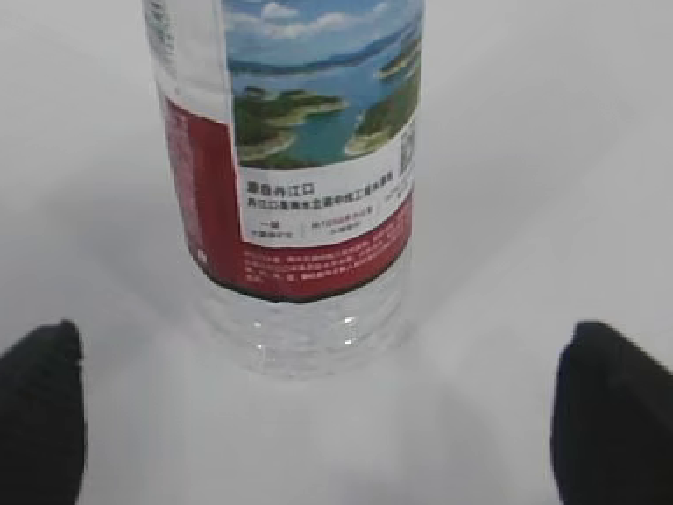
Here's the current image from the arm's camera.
### Is the bottle near (283, 121) nearer the camera than the surface at (510, 465), or is it the reverse? Reply in plain English.
The bottle near (283, 121) sits closer.

### what is distance between the surface at (95, 433) and the bottle near (283, 121)
Use cm. Reply in plain English.
I'd say 10.5 cm.

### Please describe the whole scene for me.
A clear plastic bottle with a printed label stands on a plain, pale surface, with its top cut off by the upper edge of the photo. Two dark, blurry shapes, probably the gripper's fingers, poke in at the lower left and lower right.

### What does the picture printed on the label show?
It shows blue water winding between green, tree-covered land under a cloudy sky.

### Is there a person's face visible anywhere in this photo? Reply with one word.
No

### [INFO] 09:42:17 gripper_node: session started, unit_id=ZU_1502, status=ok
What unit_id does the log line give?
ZU_1502

